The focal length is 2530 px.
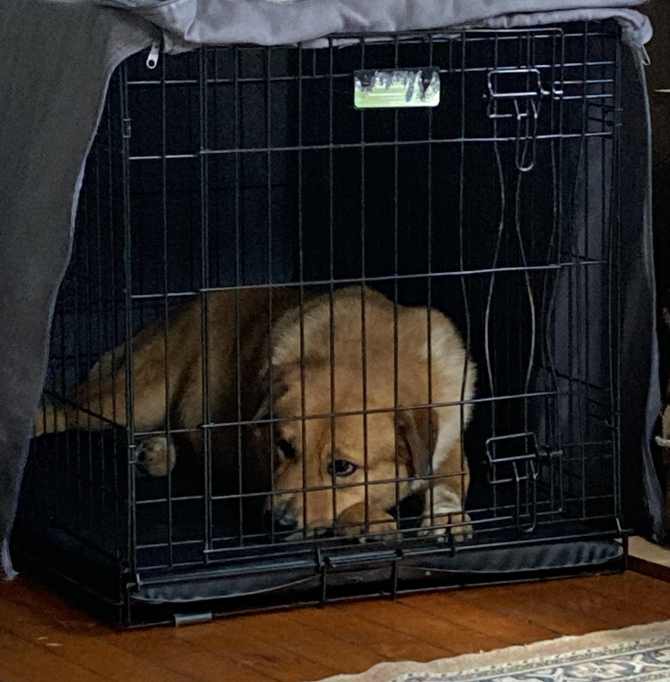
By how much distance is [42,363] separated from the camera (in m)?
5.17

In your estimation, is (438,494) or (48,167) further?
(438,494)

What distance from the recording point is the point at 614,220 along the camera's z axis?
576 cm

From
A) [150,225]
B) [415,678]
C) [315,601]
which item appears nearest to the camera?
[415,678]

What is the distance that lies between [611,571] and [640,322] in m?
0.59

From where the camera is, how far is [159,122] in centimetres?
752

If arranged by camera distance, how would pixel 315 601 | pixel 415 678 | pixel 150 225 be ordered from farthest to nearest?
pixel 150 225 → pixel 315 601 → pixel 415 678

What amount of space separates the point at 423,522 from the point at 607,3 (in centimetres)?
133

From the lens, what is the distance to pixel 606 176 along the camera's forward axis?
594 centimetres

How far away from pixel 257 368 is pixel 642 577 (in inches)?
46.5

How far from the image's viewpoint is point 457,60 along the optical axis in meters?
6.39

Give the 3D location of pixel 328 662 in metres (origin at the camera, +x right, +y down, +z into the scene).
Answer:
(-0.01, 0.62, 4.91)

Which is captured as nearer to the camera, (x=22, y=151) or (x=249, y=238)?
(x=22, y=151)

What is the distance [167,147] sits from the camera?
765 centimetres

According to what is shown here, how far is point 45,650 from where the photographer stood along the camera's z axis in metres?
5.04

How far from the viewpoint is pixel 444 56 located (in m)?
6.46

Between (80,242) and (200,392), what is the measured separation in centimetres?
57

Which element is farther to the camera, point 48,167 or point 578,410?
point 578,410

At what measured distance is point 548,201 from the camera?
6.12m

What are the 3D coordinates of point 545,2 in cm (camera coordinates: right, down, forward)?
(44, -71, 534)

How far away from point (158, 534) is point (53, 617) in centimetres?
40

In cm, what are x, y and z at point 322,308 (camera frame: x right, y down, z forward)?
(-3, -8, 636)

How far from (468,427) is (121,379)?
935mm
